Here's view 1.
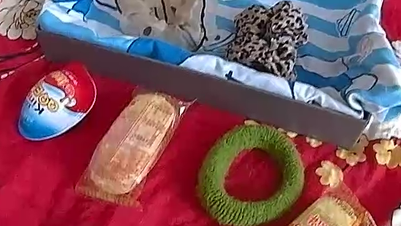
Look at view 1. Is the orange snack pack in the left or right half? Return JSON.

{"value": "left"}

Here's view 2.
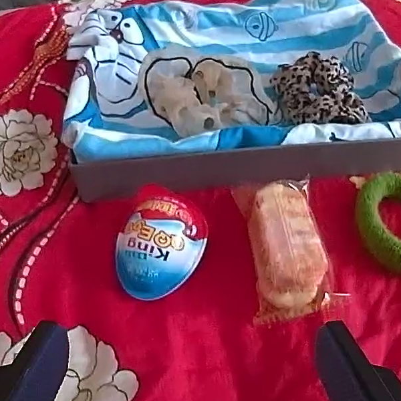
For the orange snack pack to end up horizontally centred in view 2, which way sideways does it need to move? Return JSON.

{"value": "left"}

